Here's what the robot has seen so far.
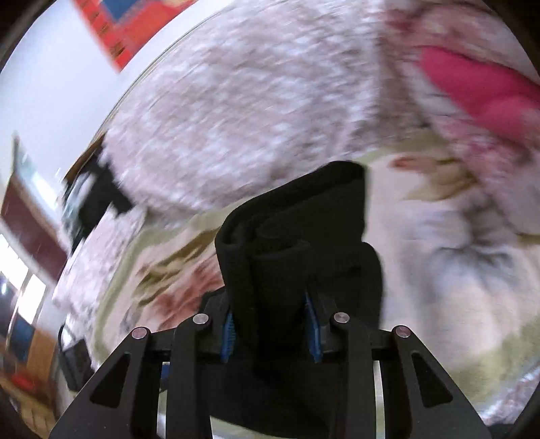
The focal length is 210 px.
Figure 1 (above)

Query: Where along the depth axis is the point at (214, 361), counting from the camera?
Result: It's about 6.3 centimeters away.
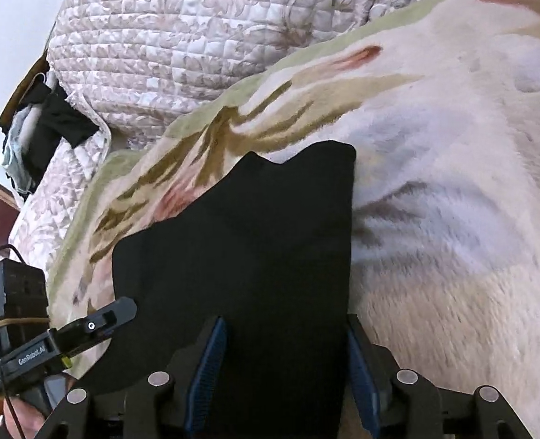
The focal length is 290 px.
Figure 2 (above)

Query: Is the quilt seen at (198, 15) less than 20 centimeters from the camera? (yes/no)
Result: no
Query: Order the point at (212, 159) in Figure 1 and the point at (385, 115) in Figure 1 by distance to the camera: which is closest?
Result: It looks like the point at (385, 115) in Figure 1 is nearer.
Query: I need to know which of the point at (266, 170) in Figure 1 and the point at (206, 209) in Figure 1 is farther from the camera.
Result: The point at (206, 209) in Figure 1 is deeper.
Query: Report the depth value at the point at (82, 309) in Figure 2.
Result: The depth is 33.9 centimeters.
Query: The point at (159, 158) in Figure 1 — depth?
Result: The point at (159, 158) in Figure 1 sits about 52.6 centimeters away.
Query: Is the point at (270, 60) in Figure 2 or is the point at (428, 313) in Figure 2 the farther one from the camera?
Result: The point at (270, 60) in Figure 2, I'd say.
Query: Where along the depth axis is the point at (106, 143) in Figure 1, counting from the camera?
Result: About 53.4 centimeters from the camera.
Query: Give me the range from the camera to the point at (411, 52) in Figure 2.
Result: About 19.6 centimeters.
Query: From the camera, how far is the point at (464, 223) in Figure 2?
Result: Maybe 10.2 centimeters.
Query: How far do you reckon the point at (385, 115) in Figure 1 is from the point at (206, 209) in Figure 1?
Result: I'd say 53.1 centimeters.
